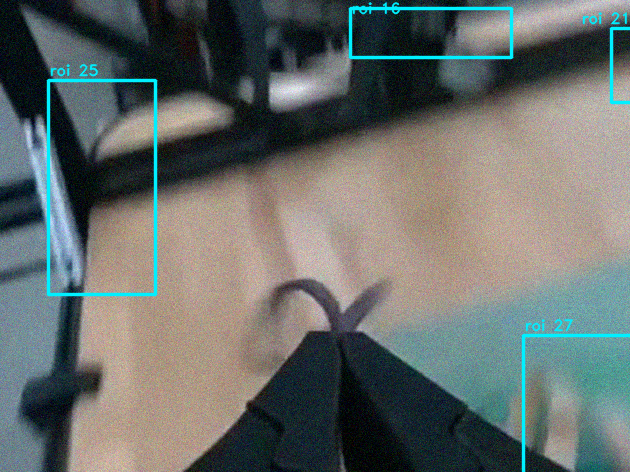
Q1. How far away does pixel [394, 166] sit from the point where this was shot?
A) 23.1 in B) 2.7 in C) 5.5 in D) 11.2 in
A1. A

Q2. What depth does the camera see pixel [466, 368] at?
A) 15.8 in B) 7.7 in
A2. A

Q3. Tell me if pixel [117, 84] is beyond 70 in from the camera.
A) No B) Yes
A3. B

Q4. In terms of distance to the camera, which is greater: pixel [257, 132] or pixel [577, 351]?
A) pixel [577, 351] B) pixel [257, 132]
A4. B

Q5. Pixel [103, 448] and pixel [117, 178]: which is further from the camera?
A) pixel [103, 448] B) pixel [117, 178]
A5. B

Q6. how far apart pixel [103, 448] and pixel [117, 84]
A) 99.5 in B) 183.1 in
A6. A

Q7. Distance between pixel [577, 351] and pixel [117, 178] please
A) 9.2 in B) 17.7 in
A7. B

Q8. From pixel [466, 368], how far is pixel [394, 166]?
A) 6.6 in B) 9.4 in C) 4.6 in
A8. B

